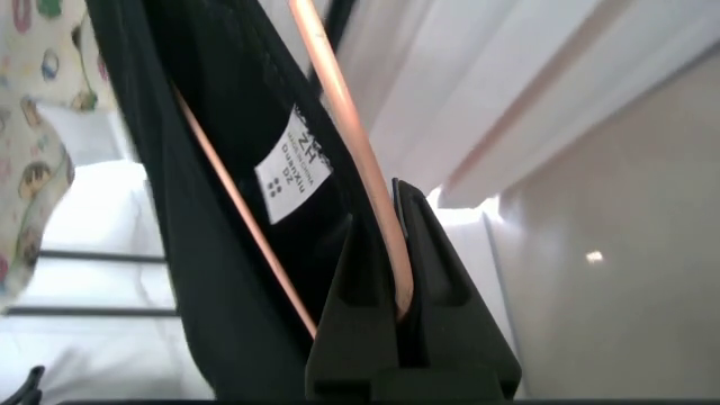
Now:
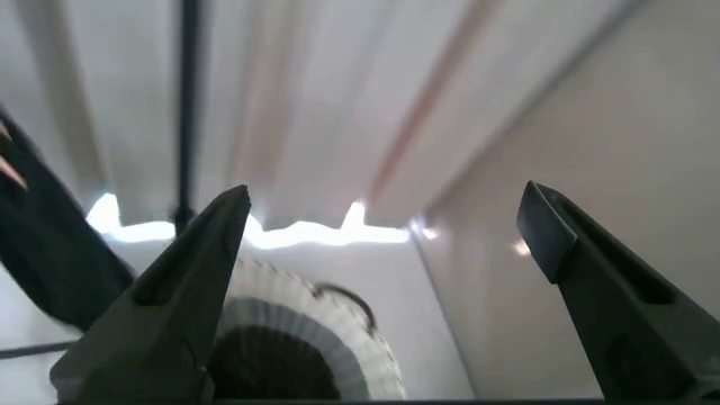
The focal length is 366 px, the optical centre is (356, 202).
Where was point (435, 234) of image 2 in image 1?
[509, 219]
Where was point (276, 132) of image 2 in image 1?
[375, 92]
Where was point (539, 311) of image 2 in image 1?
[616, 325]
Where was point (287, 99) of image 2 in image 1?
[395, 59]
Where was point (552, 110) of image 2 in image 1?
[686, 110]
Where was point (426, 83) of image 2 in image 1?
[547, 61]
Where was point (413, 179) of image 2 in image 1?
[502, 163]
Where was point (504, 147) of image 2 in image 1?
[613, 144]
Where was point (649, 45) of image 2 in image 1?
out of view
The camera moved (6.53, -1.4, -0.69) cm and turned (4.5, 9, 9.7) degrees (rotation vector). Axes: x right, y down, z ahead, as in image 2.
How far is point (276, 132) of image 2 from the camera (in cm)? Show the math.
In image 1: (375, 92)
Lens distortion: small
With the camera's turn undone = (375, 92) rotated by (-4.5, -9, -9.7) degrees = (302, 125)
Parallax in x = 302 − 276 = 26 px
Pixels from centre = 302 − 356 = -54 px
Depth = (focal length × move right − pixels from centre × move ahead) ÷ parallax = (366 × 6.53 − (-54) × (-0.69)) ÷ 26 = (2389.98 − 37.26) ÷ 26 = 2352.72 ÷ 26 = 90.5 cm
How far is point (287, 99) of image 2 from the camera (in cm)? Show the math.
In image 1: (395, 59)
Lens distortion: small
With the camera's turn undone = (395, 59) rotated by (-4.5, -9, -9.7) degrees = (316, 91)
Parallax in x = 316 − 287 = 29 px
Pixels from centre = 316 − 356 = -40 px
Depth = (focal length × move right − pixels from centre × move ahead) ÷ parallax = (366 × 6.53 − (-40) × (-0.69)) ÷ 29 = (2389.98 − 27.6) ÷ 29 = 2362.38 ÷ 29 = 81.5 cm
